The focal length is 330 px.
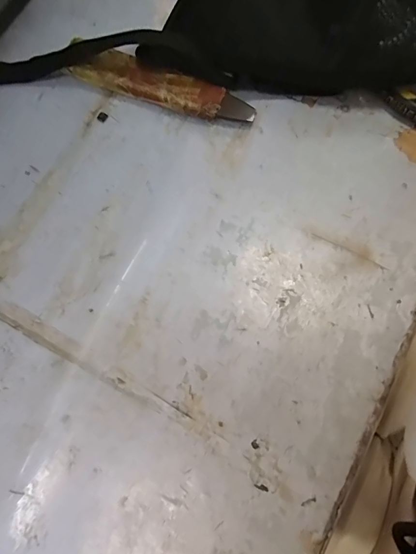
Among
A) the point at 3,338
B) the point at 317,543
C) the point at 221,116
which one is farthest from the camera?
the point at 221,116

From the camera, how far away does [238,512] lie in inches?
9.42

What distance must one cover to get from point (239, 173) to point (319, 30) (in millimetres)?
137

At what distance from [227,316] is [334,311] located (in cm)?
8.7

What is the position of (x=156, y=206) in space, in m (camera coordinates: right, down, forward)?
(-0.045, -0.062, 0.295)

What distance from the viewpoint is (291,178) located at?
0.30 metres

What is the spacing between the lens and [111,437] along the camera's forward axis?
0.828ft

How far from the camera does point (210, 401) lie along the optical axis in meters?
0.26

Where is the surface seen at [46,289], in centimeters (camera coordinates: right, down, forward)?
(-13.5, 1.0, 28.0)

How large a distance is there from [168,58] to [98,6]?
11.8cm

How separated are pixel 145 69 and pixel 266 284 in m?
0.23

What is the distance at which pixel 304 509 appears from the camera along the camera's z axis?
23.8cm

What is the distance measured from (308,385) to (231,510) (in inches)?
4.12

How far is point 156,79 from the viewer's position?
0.30m

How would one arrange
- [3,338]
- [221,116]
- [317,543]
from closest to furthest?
1. [317,543]
2. [3,338]
3. [221,116]

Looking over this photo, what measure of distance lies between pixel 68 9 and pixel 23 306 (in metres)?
0.31

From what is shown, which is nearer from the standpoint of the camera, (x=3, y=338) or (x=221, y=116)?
(x=3, y=338)

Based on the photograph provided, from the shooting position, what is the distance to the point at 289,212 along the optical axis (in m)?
0.29

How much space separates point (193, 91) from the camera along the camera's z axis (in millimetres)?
300

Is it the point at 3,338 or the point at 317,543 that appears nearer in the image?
the point at 317,543

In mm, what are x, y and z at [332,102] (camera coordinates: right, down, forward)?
(117, -163, 313)

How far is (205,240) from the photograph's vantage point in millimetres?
287

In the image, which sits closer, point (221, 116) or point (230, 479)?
point (230, 479)
